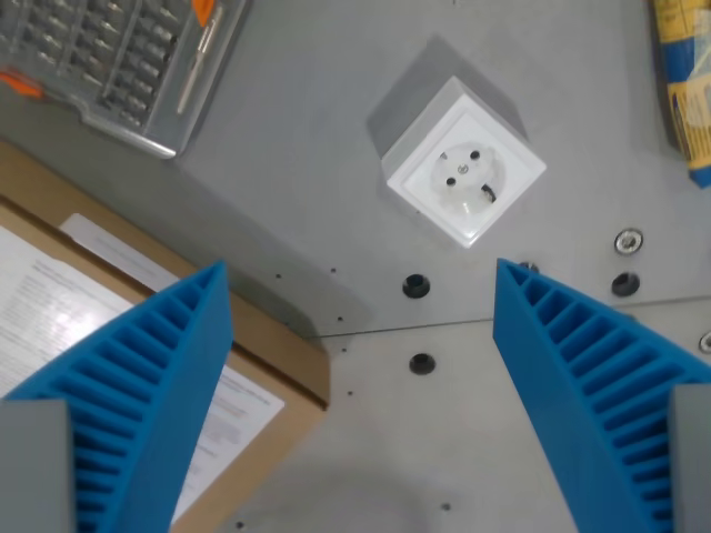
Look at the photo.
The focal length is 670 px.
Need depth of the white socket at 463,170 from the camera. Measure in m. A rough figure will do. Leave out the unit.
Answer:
0.37
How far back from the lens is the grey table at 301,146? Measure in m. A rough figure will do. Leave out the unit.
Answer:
0.40
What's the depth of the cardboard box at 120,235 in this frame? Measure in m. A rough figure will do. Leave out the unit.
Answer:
0.40
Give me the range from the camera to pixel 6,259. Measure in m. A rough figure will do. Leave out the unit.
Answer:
0.36
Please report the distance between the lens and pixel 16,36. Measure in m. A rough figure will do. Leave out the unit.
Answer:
0.35
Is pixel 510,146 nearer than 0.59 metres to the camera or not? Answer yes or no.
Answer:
yes
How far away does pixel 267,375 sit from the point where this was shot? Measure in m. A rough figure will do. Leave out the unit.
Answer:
0.40
